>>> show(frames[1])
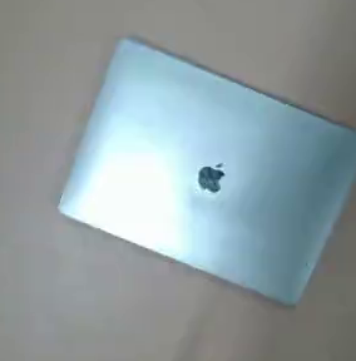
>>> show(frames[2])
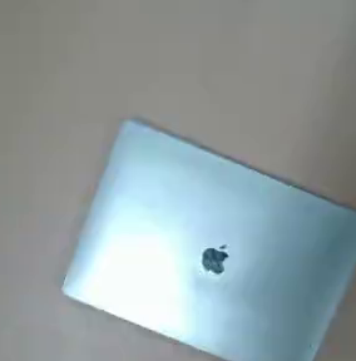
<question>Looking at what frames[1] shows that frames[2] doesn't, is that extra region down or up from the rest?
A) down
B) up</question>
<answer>A</answer>
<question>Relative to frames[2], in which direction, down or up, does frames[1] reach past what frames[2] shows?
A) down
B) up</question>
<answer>A</answer>
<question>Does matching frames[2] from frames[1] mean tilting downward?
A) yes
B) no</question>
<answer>B</answer>
